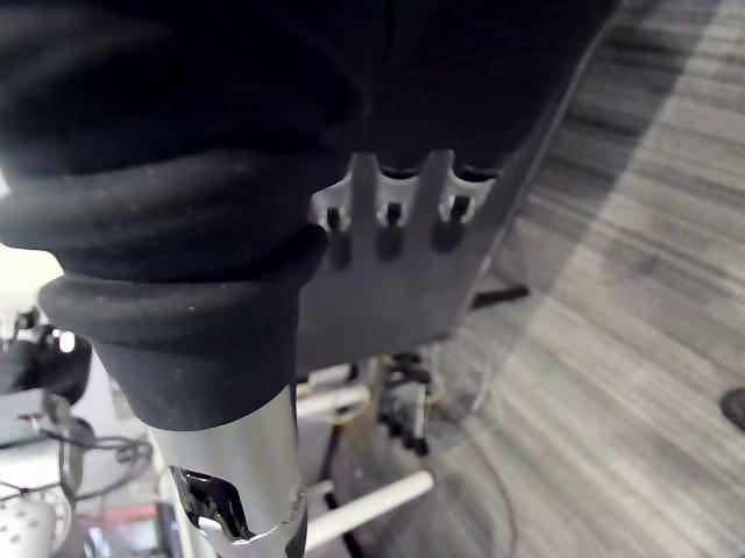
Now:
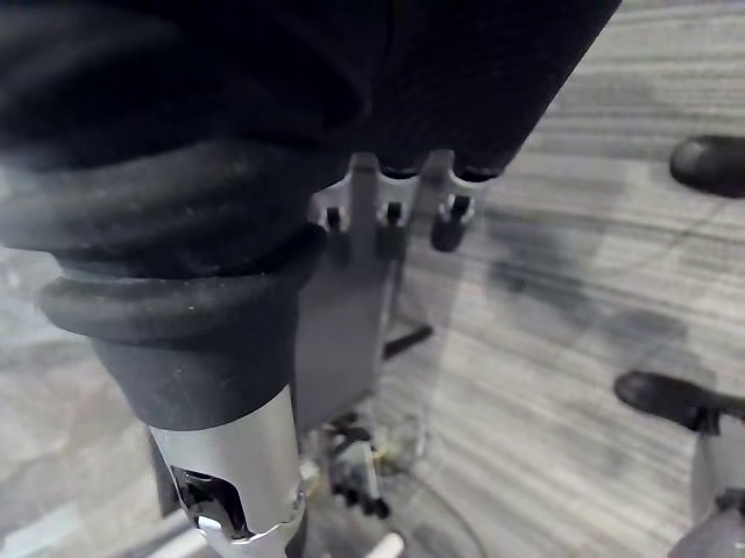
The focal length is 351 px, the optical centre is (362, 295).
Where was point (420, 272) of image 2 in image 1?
[533, 226]
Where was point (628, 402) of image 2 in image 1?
[732, 419]
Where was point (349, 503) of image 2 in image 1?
[392, 434]
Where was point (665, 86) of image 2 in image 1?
out of view
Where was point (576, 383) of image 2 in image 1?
[679, 384]
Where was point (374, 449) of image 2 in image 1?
[428, 393]
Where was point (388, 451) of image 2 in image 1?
[441, 399]
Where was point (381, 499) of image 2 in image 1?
[423, 439]
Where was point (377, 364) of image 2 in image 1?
[463, 311]
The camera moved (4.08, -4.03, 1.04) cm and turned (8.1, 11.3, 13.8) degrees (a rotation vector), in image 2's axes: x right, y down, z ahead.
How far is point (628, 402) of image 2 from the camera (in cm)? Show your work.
In image 1: (732, 419)
Lens distortion: too large to triangulate
Estimated depth ≈ 55.9 cm
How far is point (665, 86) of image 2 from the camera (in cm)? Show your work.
In image 1: out of view, so can't triangulate
Estimated depth ≈ 46.2 cm
